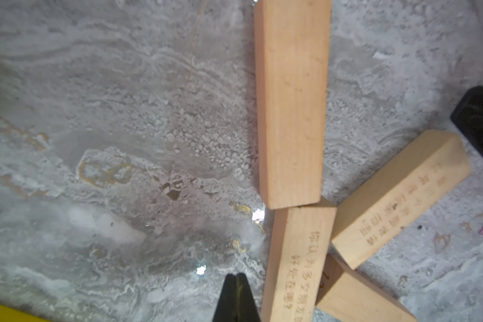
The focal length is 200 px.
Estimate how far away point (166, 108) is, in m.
0.082
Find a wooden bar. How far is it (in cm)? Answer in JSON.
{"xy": [423, 173], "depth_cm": 9.3}
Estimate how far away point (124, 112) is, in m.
0.079
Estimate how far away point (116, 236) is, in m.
0.093
